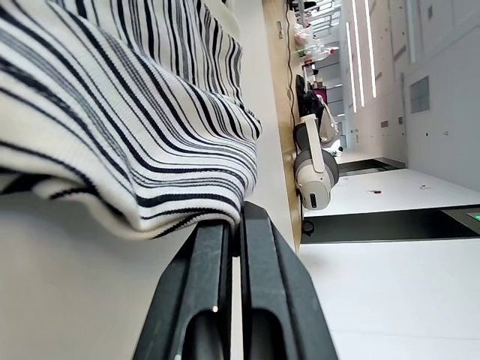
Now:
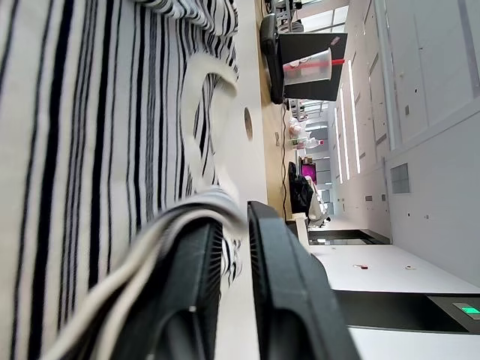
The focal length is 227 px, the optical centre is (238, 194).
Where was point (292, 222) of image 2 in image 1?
[302, 125]
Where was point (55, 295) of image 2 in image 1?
out of view
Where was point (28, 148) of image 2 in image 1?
out of view
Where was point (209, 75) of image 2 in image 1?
out of view
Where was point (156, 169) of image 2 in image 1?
out of view
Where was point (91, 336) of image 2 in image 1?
out of view
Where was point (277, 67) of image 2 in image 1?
out of view
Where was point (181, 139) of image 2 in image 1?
out of view
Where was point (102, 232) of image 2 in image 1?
out of view
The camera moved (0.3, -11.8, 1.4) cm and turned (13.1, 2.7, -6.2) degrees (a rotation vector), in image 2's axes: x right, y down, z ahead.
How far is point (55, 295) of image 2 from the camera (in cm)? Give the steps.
In image 1: out of view, so can't triangulate
Depth: about 7.5 cm
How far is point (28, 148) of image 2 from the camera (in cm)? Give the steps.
In image 1: out of view, so can't triangulate
Depth: about 7.1 cm
